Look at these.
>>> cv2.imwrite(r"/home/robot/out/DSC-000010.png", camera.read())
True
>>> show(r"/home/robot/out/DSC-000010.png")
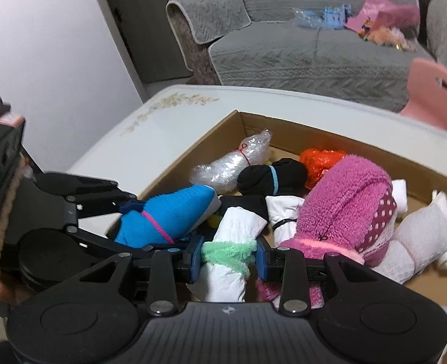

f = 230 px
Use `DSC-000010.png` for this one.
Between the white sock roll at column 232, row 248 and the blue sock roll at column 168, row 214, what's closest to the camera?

the white sock roll

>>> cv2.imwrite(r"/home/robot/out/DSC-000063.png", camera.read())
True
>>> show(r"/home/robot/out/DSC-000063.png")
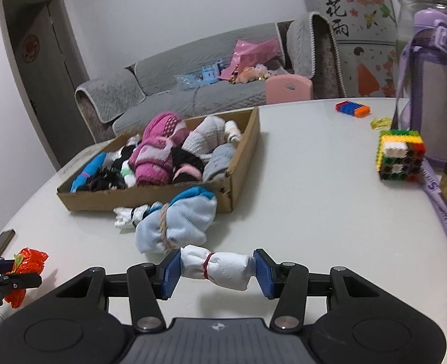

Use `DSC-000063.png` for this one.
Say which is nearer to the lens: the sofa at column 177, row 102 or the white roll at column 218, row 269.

the white roll

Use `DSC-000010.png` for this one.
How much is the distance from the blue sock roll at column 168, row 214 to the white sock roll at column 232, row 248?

approx. 0.065 meters

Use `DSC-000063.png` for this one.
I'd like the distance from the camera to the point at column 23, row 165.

approx. 1.148 meters

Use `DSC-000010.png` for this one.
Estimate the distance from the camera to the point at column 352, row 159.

approx. 0.142 meters

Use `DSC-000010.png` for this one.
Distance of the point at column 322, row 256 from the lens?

approx. 0.117 meters

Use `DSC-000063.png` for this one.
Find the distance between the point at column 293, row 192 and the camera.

approx. 0.251 meters

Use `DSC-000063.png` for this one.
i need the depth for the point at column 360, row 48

approx. 0.989 meters

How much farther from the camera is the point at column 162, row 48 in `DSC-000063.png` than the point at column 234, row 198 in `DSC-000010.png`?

1.418 meters

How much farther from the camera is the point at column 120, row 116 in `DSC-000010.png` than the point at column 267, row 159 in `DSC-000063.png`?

1.043 meters

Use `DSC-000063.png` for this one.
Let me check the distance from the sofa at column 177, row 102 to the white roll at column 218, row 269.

approx. 1.288 meters

